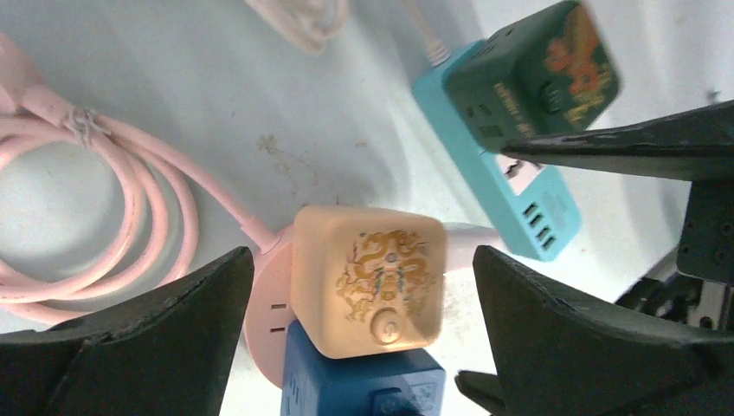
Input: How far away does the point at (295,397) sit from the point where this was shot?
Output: 17.3 cm
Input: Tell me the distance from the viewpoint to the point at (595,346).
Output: 6.9 cm
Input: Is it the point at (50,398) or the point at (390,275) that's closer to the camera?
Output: The point at (50,398)
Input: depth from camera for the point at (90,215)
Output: 17.9 cm
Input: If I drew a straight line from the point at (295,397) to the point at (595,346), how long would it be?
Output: 14.4 cm
